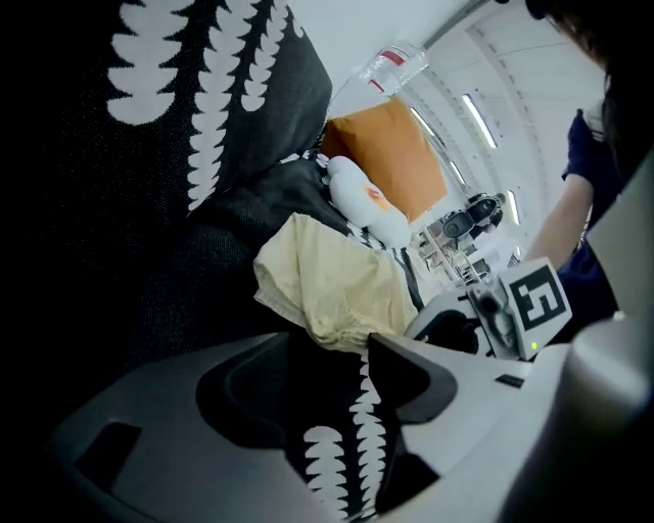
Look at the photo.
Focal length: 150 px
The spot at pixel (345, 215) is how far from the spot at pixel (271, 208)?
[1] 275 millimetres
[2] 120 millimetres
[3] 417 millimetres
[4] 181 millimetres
[4] 181 millimetres
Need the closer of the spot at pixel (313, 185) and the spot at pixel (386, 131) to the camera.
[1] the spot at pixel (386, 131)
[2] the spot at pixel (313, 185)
[2] the spot at pixel (313, 185)
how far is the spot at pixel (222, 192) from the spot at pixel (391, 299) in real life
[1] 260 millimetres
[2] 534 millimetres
[1] 260 millimetres
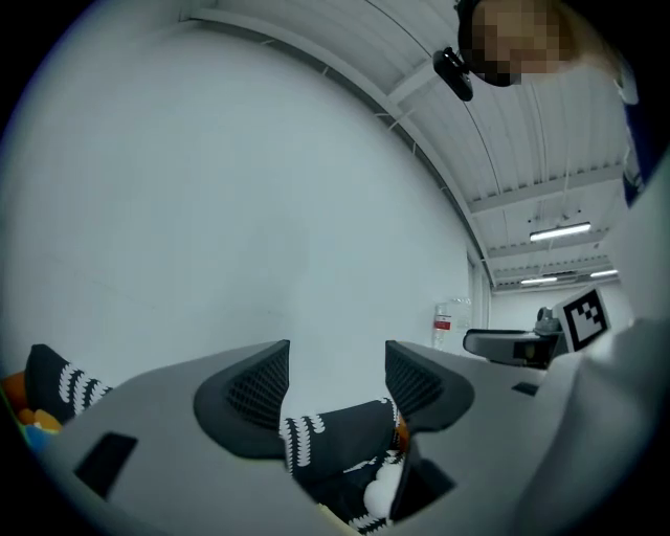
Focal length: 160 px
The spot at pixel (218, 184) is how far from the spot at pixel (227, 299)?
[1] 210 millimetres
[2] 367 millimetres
[2] 367 millimetres
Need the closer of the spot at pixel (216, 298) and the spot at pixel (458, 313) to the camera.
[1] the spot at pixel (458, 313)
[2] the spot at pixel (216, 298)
[2] the spot at pixel (216, 298)
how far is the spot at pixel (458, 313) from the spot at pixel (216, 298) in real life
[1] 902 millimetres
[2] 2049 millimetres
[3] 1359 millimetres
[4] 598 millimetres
[3] 1359 millimetres
